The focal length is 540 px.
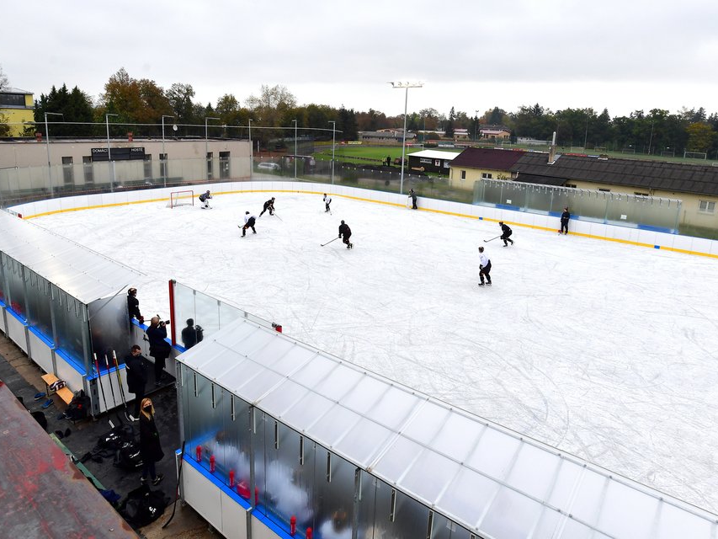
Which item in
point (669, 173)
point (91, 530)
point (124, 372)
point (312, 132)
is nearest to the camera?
point (91, 530)

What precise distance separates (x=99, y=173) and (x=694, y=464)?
28.3m

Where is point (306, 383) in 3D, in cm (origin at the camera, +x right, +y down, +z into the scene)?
(-55, 121, 570)

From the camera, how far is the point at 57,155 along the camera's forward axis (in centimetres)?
3548

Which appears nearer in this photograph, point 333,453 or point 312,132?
point 333,453

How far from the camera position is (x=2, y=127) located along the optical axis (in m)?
47.5

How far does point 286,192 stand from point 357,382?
2906 cm

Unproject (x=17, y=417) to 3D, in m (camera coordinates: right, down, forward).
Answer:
(-2.17, 0.94, 3.40)

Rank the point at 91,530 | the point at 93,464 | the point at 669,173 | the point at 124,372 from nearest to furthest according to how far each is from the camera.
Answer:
the point at 91,530
the point at 93,464
the point at 124,372
the point at 669,173

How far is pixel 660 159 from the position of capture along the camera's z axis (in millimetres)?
58552

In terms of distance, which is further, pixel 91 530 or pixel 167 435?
pixel 167 435

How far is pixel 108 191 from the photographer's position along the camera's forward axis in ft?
91.2

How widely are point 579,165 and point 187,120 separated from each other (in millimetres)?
48141

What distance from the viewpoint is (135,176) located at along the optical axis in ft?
97.3

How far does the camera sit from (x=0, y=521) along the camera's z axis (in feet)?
8.44

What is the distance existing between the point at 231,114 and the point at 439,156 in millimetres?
28221

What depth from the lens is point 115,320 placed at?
28.8 ft

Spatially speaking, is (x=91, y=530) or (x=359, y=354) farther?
(x=359, y=354)

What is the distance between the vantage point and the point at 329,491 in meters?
5.05

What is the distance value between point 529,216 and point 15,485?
81.4 feet

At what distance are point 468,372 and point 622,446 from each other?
2931 millimetres

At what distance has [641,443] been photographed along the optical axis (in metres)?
8.21

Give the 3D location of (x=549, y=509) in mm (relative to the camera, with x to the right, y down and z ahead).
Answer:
(1448, 1831, 4108)
